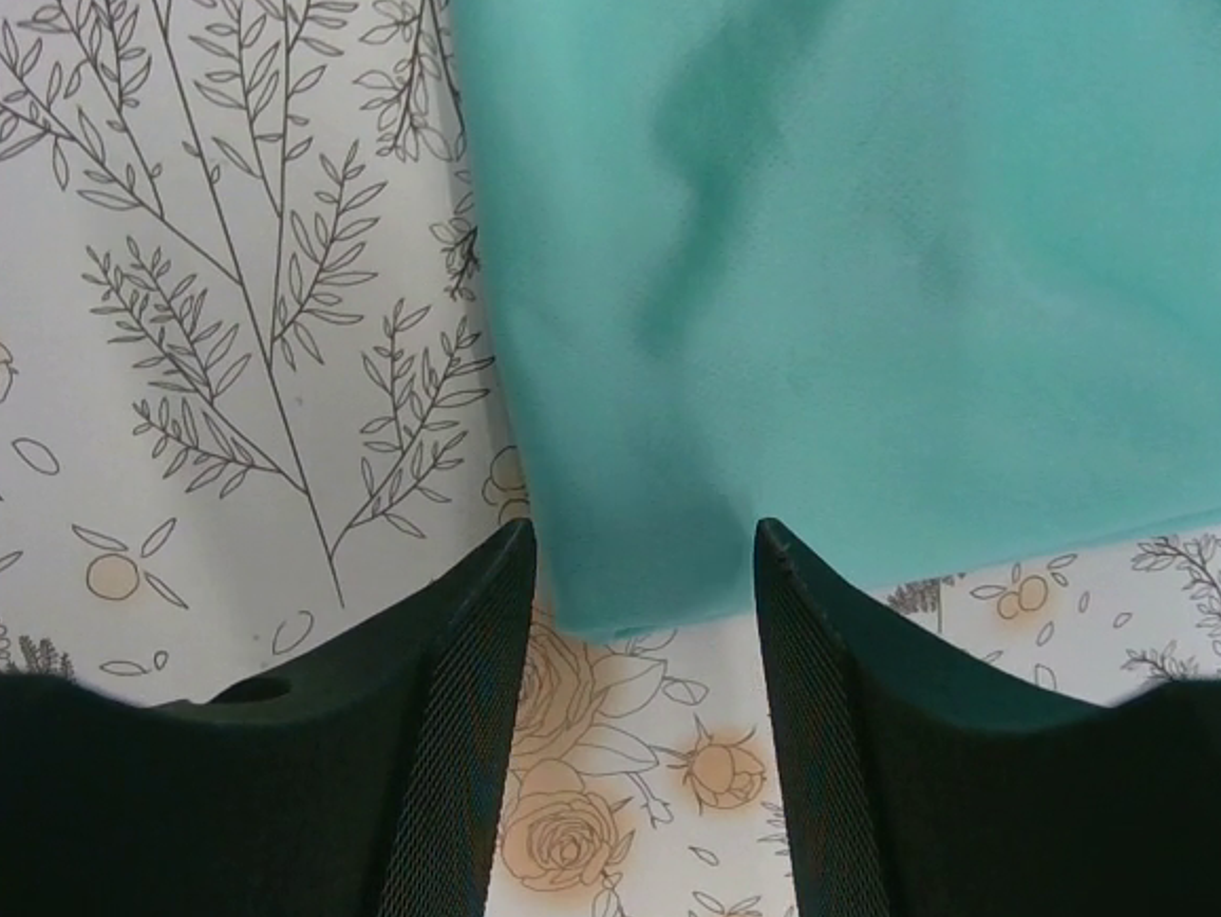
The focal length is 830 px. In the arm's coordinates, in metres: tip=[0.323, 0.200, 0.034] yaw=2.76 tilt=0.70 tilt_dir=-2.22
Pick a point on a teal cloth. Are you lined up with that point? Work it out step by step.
Teal cloth: at (905, 239)
Going straight down, the gripper lands at: (628, 515)
Error right in the image ≈ 0.051 m
Error up in the image ≈ 0.053 m
Image right, in the arm's axes = (cos(yaw), sin(yaw)) = (cos(2.76), sin(2.76)) = (-0.928, 0.372)
Image up, in the arm's axes = (-sin(yaw), cos(yaw)) = (-0.372, -0.928)
Move = error right · image right + error up · image up = 0.051 · (-0.928, 0.372) + 0.053 · (-0.372, -0.928) = (-0.067, -0.030) m
New position = tip + move = (0.323, 0.200) + (-0.067, -0.030) = (0.256, 0.170) m
Distance to move = √((-0.067)² + (-0.030)²) = 0.073 m
Lined up (within 0.02 m)? 0.073 ≥ 0.02, so no
